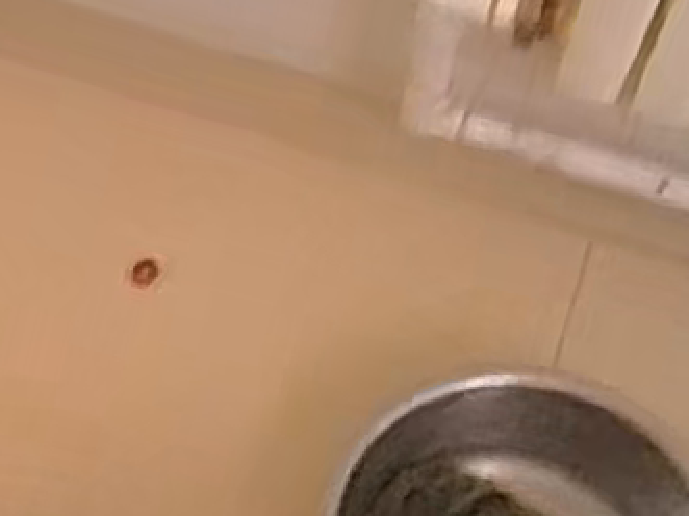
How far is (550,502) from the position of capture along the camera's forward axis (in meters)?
1.05

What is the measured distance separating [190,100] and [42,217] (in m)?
0.21

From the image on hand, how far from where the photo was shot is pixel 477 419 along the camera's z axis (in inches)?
42.81

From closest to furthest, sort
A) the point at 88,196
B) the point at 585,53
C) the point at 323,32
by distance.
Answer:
the point at 585,53
the point at 323,32
the point at 88,196

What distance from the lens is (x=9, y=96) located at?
1334mm

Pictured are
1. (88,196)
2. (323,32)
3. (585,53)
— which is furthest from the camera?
(88,196)

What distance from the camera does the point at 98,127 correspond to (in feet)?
4.35

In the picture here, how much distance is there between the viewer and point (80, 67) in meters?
1.32

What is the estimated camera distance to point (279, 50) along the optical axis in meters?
1.19

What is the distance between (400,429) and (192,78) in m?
0.45

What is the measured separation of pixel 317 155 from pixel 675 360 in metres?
0.42

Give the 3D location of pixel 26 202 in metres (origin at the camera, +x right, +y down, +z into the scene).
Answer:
(-0.351, -0.062, 1.328)

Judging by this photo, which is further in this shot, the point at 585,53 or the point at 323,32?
the point at 323,32

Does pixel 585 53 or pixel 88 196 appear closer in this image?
pixel 585 53

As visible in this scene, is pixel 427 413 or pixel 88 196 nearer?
pixel 427 413

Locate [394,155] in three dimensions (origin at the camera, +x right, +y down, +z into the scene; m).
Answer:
(0.049, -0.103, 1.256)

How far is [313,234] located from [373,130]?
0.397 ft

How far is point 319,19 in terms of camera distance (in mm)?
1155

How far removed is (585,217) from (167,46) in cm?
46.8

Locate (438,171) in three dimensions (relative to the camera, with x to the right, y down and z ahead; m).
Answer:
(0.091, -0.085, 1.241)

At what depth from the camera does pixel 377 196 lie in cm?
125.7

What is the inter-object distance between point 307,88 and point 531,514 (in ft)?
1.63

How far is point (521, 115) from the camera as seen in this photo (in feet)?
3.50
